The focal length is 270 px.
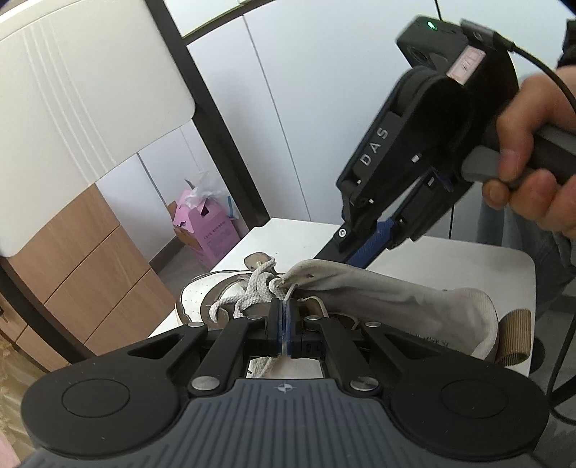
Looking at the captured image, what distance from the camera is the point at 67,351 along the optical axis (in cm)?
20.4

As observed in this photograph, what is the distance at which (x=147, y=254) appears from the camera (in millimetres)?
1087

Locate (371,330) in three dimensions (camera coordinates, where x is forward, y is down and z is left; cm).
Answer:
(8.9, 3.2, -3.1)

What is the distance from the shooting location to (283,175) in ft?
2.140

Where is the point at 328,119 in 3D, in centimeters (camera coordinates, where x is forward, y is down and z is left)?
(48.6, -23.8, -8.6)

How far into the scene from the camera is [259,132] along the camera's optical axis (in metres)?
0.593

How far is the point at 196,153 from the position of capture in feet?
2.514

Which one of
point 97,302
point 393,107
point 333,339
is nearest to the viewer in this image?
point 333,339

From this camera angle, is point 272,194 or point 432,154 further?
point 272,194

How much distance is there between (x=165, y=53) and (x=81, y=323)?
58.6 centimetres

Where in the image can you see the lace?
[252, 292]

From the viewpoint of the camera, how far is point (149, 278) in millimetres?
641

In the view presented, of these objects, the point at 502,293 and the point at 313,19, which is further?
the point at 313,19

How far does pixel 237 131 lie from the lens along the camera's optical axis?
623 millimetres

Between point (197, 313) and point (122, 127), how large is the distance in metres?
0.216

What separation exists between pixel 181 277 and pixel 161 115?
88.1 cm

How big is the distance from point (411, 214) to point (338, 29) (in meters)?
0.377

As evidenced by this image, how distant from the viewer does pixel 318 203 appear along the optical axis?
0.654 m
